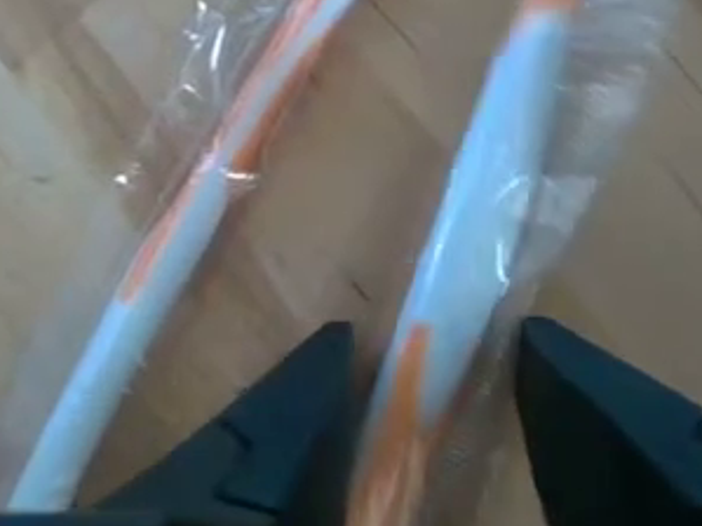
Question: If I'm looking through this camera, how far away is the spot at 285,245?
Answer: 11.4 cm

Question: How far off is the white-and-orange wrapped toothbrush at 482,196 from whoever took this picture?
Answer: 10.9 cm

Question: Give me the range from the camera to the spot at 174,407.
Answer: 11.4 cm

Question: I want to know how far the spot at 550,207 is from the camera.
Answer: 11.1 cm

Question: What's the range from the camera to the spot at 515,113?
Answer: 11.0 cm

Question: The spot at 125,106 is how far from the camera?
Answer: 11.8 cm

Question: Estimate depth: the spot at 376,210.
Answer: 11.3 cm

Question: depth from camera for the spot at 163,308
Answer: 11.2 cm

